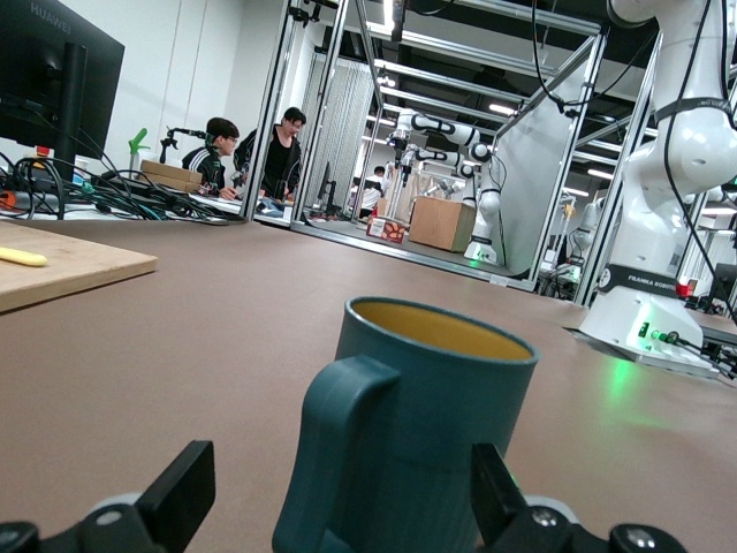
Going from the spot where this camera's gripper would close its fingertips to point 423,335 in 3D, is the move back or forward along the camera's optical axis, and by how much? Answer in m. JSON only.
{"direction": "forward", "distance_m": 0.041}

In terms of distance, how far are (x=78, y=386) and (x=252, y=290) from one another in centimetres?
33.6

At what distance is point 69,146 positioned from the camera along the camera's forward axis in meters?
0.981

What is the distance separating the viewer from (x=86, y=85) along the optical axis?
3.489 ft

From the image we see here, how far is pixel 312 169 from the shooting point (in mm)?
2111

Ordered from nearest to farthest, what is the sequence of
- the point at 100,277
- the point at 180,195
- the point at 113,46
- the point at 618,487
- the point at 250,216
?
the point at 618,487 < the point at 100,277 < the point at 113,46 < the point at 180,195 < the point at 250,216

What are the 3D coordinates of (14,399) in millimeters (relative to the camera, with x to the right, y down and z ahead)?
(-180, 59, 222)

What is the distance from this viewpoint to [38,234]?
0.512 m

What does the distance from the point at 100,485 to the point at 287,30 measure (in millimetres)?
1536

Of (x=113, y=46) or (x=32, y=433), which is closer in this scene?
(x=32, y=433)

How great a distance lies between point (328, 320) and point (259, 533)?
13.78 inches

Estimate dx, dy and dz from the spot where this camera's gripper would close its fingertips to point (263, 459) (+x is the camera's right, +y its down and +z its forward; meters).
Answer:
(-0.045, 0.027, 0.059)

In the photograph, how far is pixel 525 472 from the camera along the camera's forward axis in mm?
276

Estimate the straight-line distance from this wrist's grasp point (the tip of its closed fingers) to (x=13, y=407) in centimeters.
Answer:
17.2

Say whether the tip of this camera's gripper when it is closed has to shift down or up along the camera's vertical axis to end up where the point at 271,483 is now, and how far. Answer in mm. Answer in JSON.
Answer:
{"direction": "down", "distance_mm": 32}

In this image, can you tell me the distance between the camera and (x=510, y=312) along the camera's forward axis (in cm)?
94.0

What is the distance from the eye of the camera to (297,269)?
2.752ft

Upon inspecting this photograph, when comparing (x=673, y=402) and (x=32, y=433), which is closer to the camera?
(x=32, y=433)

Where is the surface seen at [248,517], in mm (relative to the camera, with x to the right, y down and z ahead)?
(-51, 97, 182)

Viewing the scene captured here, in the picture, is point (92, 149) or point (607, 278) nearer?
point (607, 278)

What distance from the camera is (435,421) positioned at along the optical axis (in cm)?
13.5

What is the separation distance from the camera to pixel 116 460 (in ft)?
0.644

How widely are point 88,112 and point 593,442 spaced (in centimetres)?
127.8

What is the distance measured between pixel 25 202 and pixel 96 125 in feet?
1.649

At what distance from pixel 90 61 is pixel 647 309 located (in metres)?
1.313

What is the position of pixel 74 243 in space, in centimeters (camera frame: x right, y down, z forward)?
(-34.4, -4.4, 51.0)

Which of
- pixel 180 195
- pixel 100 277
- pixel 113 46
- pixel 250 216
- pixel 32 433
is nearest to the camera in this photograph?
pixel 32 433
